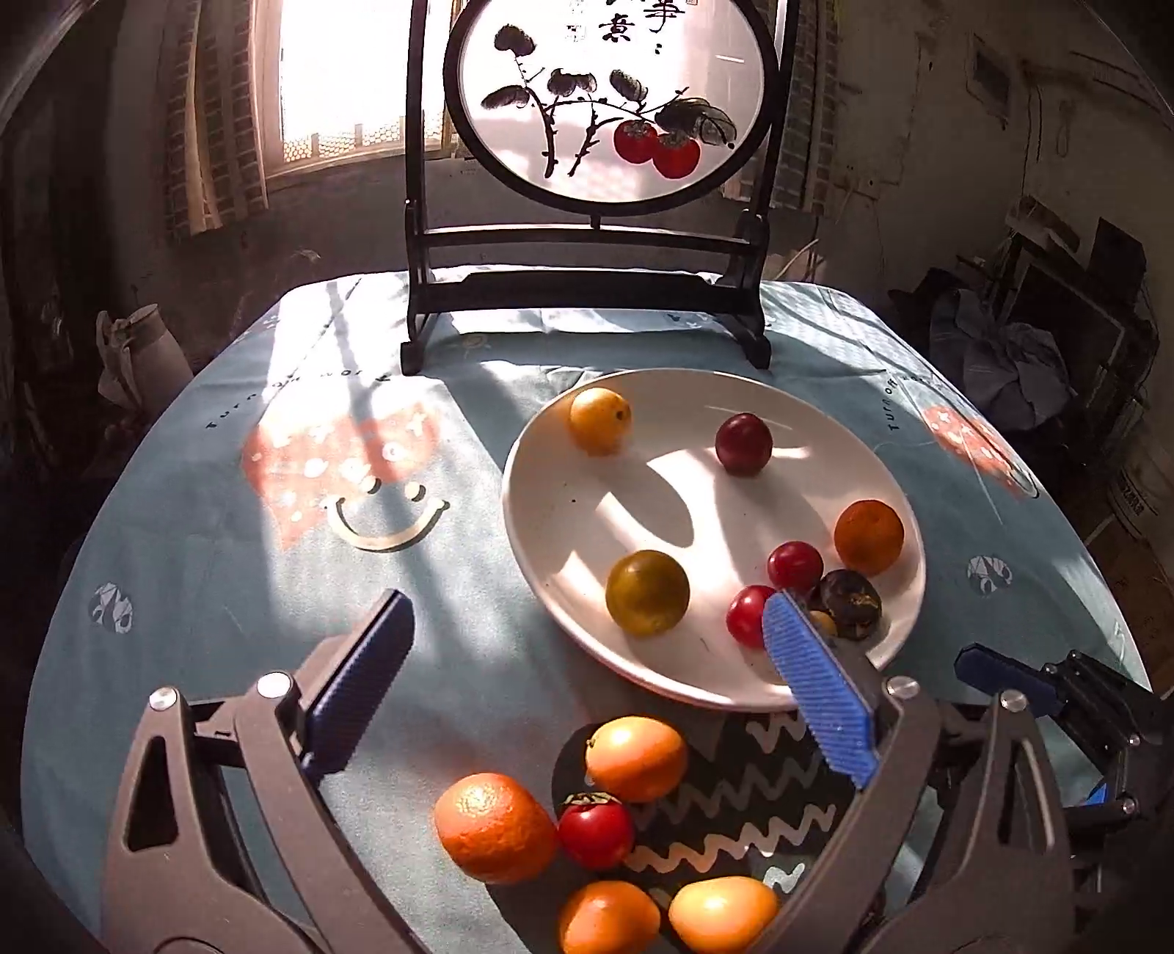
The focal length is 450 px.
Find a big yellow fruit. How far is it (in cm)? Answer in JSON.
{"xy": [601, 415], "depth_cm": 28.3}
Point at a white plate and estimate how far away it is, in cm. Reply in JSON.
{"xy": [577, 511], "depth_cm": 26.3}
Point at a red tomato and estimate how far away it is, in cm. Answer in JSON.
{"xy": [743, 617], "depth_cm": 19.2}
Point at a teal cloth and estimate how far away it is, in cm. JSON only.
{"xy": [226, 577], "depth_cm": 19.7}
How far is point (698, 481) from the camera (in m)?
0.291
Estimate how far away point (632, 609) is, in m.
0.187
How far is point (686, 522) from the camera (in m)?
0.263
